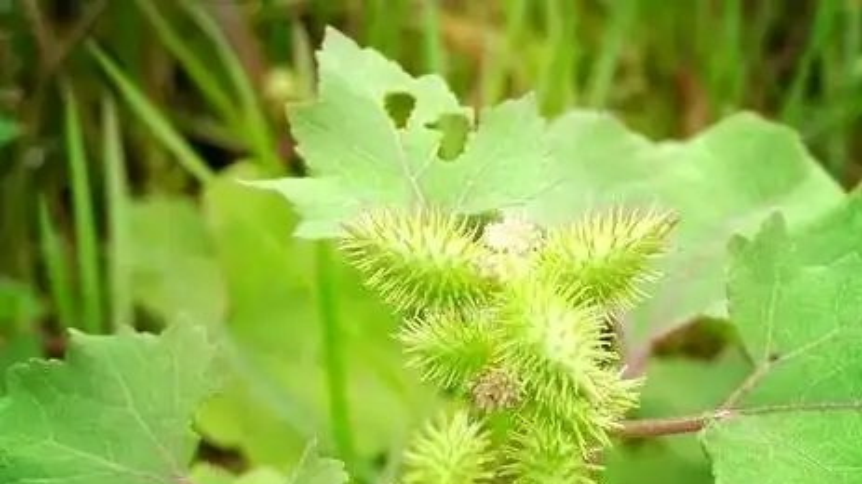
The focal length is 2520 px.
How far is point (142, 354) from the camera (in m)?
0.463
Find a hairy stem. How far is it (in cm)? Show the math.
Location: (669, 425)
Edge pixels: (617, 432), (730, 414)
Size in the image = √((730 - 617)² + (432 - 414)²) = 114 px
Actual size ≈ 2.0 cm
Distance from the camera = focal length × actual size / size in the image = 2520 × 2.0 / 114 = 44.2 cm
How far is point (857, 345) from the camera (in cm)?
44.8
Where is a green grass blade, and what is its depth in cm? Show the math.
Location: (82, 222)
Edge pixels: (67, 86), (95, 332)
Size in the image = √((95 - 67)² + (332 - 86)²) = 248 px
Actual size ≈ 5.9 cm
Distance from the camera = focal length × actual size / size in the image = 2520 × 5.9 / 248 = 60.0 cm
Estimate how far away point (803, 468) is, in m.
0.430
